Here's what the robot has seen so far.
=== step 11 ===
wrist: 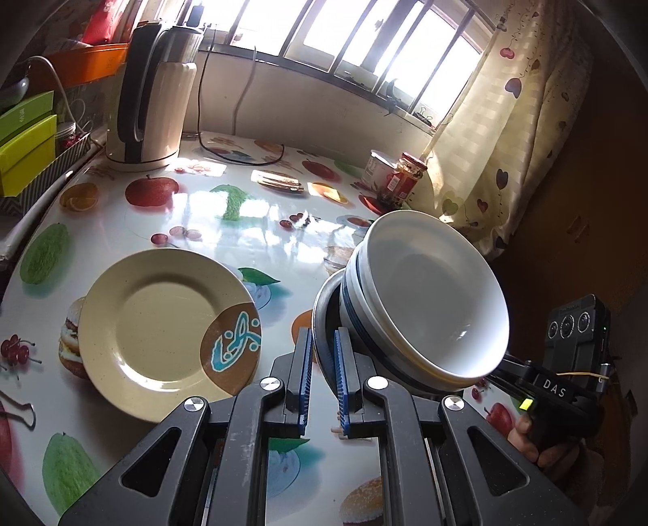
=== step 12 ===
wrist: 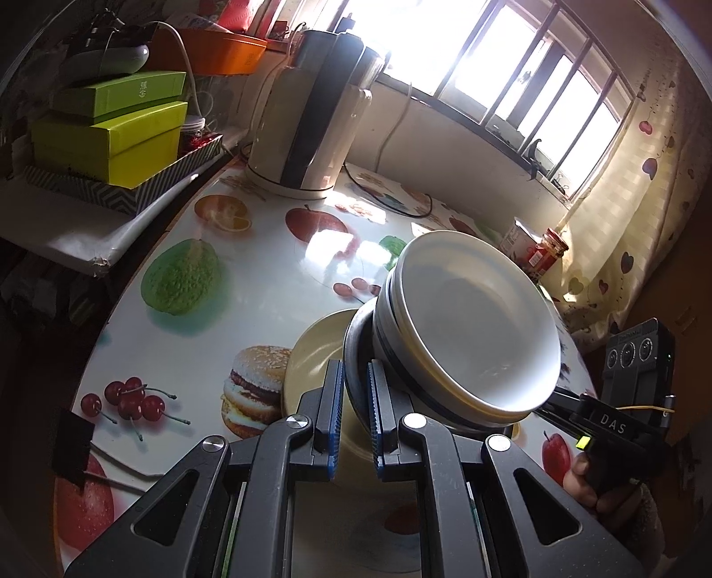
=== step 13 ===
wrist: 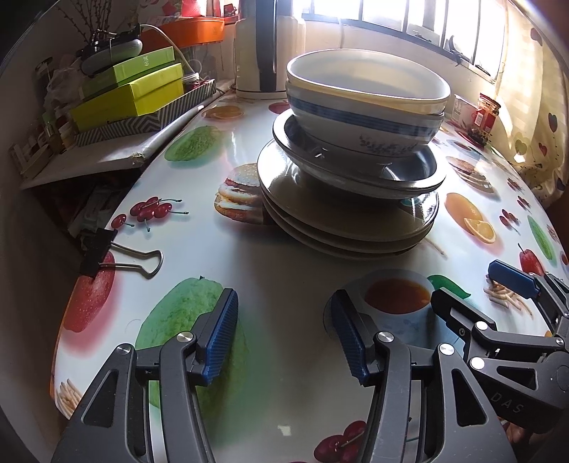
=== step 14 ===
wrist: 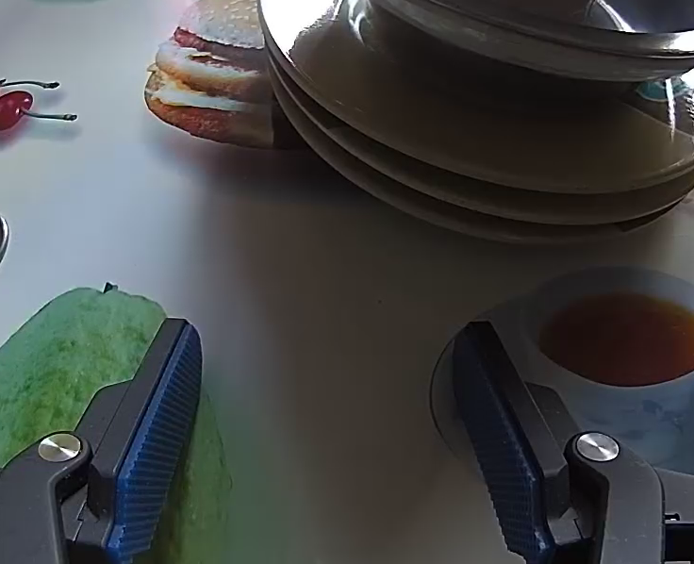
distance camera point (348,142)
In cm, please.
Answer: about 12.7 centimetres
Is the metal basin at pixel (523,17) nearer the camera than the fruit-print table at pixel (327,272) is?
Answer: yes
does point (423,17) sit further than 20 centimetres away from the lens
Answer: no
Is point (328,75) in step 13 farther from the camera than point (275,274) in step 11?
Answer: no
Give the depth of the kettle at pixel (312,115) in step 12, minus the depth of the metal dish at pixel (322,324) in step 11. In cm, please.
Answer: 9.6 centimetres
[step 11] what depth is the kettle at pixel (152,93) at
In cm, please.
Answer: about 21.3 centimetres
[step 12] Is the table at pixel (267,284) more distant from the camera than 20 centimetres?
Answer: yes
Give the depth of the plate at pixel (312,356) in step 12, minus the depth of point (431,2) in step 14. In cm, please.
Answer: 7.9 centimetres
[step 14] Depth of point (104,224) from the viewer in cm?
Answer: about 14.4 centimetres
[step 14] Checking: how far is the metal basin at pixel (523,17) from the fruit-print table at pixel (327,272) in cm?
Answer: about 7.4 centimetres
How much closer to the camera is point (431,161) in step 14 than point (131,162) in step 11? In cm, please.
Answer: 15.1 centimetres
